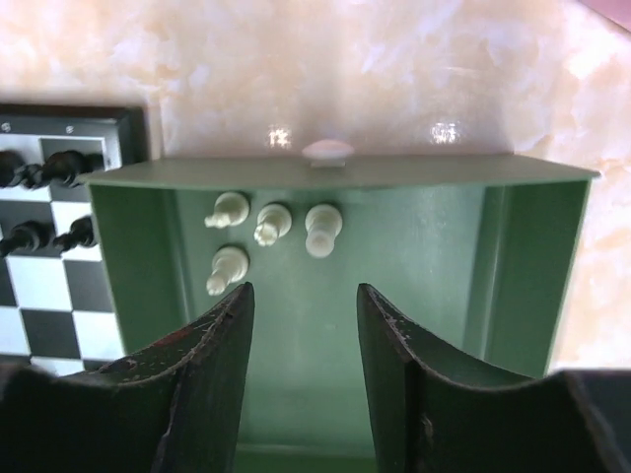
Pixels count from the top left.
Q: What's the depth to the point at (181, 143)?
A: Around 197 millimeters.
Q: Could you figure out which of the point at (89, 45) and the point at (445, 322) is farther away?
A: The point at (445, 322).
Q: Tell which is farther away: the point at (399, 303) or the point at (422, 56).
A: The point at (399, 303).
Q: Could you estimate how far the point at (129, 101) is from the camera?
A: Around 192 millimeters.
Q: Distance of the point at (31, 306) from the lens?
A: Around 216 millimeters.
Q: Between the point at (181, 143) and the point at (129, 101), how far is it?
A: Around 32 millimeters.
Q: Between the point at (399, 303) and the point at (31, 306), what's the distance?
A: Around 208 millimeters.
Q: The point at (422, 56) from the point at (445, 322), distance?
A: Around 140 millimeters.
